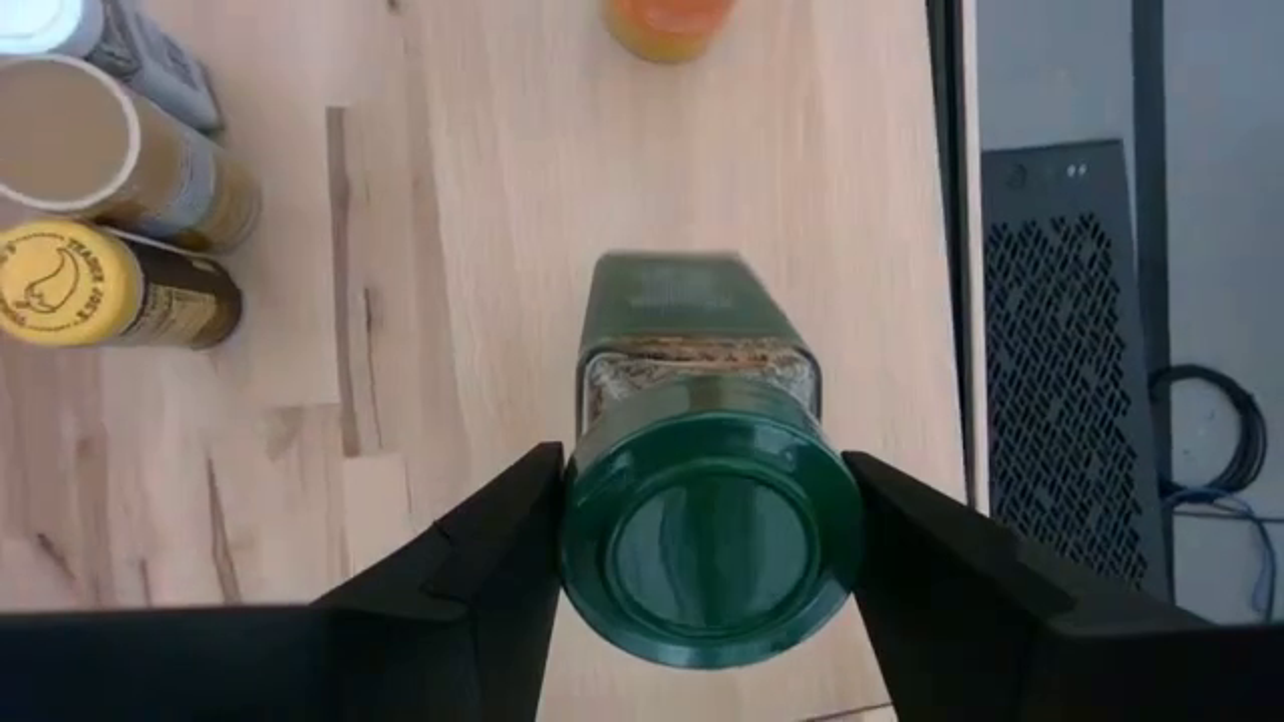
Tell me whether the green lid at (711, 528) has to head closer to the camera or farther from the camera to reach the orange-bodied jar.
farther
with the orange-bodied jar as reference, is the green lid up or down in the image
down
In terms of width, is the green lid smaller than 2cm? (yes/no)
no
